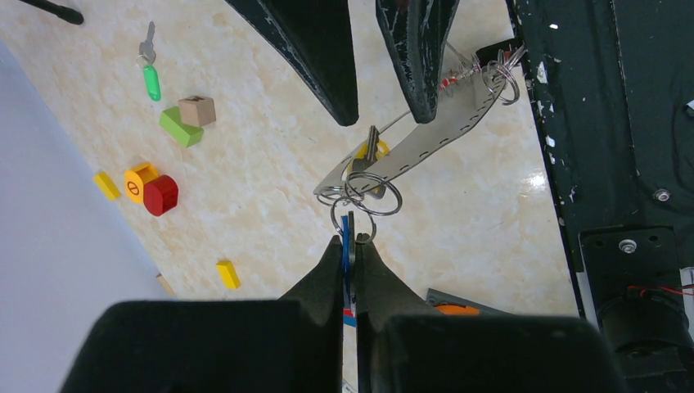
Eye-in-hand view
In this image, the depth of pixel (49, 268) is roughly 23 inches.
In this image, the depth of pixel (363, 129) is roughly 15 inches.
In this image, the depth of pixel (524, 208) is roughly 14 inches.
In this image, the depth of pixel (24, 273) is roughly 22 inches.
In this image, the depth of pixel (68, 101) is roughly 22 inches.
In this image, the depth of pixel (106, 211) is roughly 26 inches.
